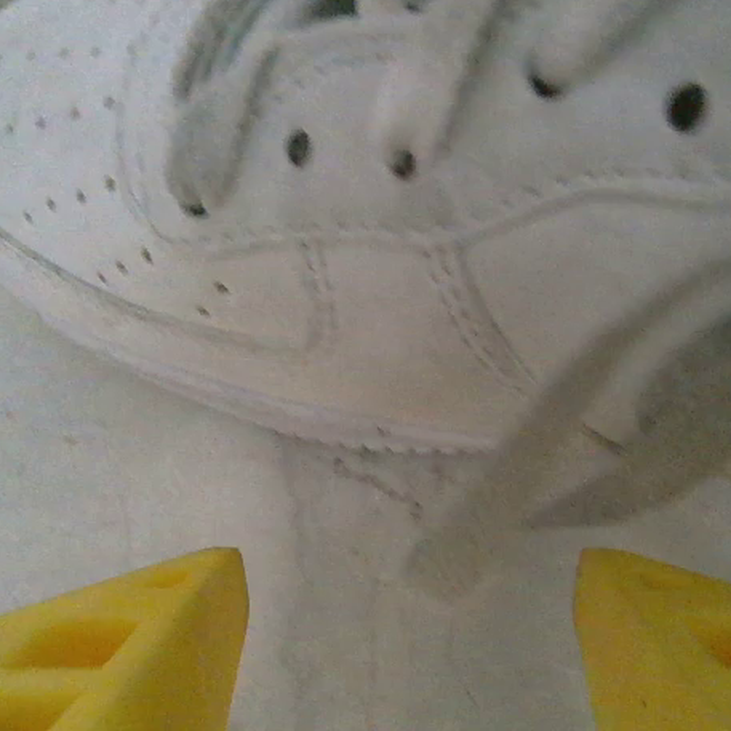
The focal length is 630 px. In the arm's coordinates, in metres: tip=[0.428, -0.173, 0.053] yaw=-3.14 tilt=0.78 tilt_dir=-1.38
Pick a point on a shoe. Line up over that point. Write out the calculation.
Shoe: pixel (346, 202)
Going straight down, the gripper lands at: (441, 576)
Offset right in the image ≈ 0.001 m
Offset up in the image ≈ 0.040 m
Image right, in the arm's axes = (cos(yaw), sin(yaw)) = (cos(-3.14), sin(-3.14)) = (-1.000, -0.002)
Image up, in the arm's axes = (-sin(yaw), cos(yaw)) = (0.002, -1.000)
Move = offset right * image right + offset up * image up = 0.001 * (-1.000, -0.002) + 0.040 * (0.002, -1.000) = (-0.001, -0.040) m
Target = tip + move = (0.428, -0.173) + (-0.001, -0.040) = (0.427, -0.213) m
Distance to move = sqrt((-0.001)^2 + (-0.040)^2) = 0.040 m
Lined up already (within 0.02 m)? 0.040 >= 0.02, so no
